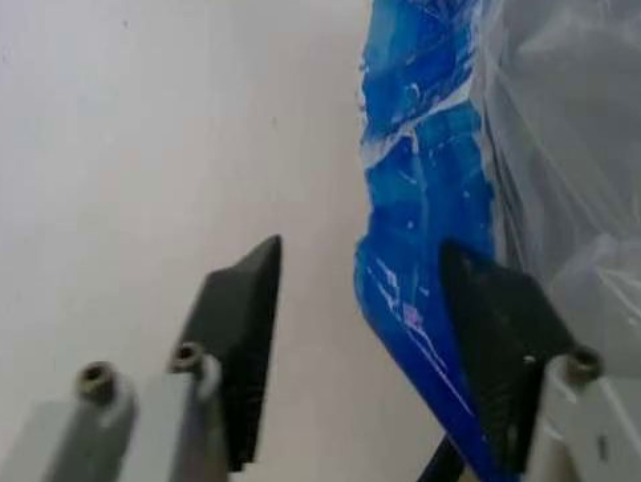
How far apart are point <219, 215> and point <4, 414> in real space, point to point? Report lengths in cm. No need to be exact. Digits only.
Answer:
21
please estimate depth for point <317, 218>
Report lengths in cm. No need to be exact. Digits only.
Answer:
46
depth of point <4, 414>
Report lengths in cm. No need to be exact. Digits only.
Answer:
34
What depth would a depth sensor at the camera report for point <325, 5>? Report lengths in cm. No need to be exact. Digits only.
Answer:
45
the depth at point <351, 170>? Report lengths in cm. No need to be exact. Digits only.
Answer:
48
